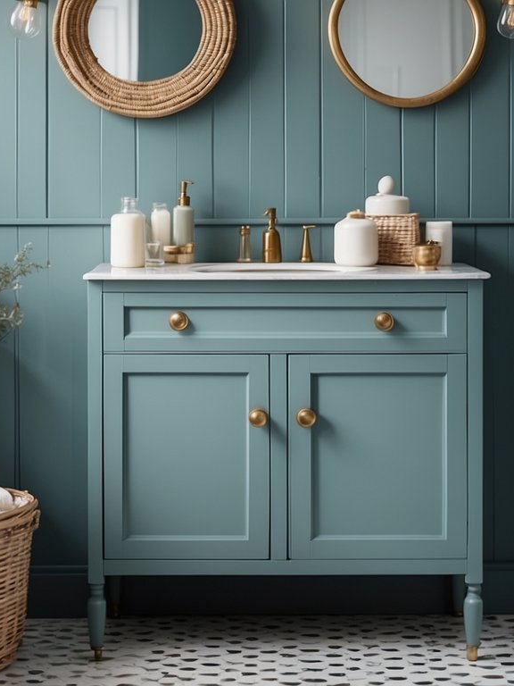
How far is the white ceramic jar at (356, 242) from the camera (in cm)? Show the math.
Edges: (356, 210), (356, 268)
Real size ≈ 14.6 cm
Size in the image = 268 - 210 = 58 px
Focal length ≈ 1150 px
Depth = focal length × real size / size in the image = 1150 × 14.6 / 58 = 289.5 cm
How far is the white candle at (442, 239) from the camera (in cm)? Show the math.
Edges: (438, 220), (438, 266)
Real size ≈ 11.9 cm
Size in the image = 266 - 220 = 46 px
Depth = focal length × real size / size in the image = 1150 × 11.9 / 46 = 297.5 cm
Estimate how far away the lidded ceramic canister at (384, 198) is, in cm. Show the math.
Edges: (364, 202), (409, 202)
Real size ≈ 11.6 cm
Size in the image = 409 - 364 = 45 px
Depth = focal length × real size / size in the image = 1150 × 11.6 / 45 = 296.4 cm
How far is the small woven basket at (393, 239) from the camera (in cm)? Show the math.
Edges: (366, 218), (419, 218)
Real size ≈ 13.5 cm
Size in the image = 419 - 366 = 53 px
Depth = focal length × real size / size in the image = 1150 × 13.5 / 53 = 292.9 cm
